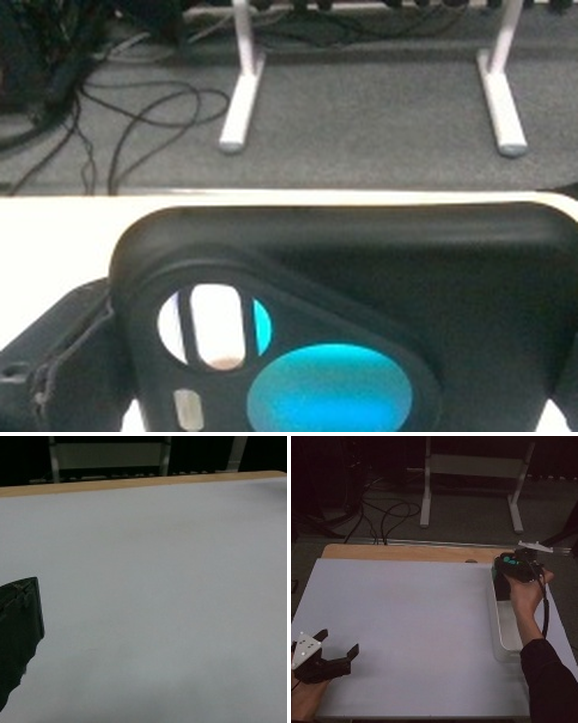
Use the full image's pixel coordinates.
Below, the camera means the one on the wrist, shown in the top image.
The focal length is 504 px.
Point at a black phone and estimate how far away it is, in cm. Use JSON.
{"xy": [343, 394], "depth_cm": 8.6}
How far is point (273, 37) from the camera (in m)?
1.777
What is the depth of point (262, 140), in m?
1.432
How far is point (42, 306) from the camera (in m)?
0.288
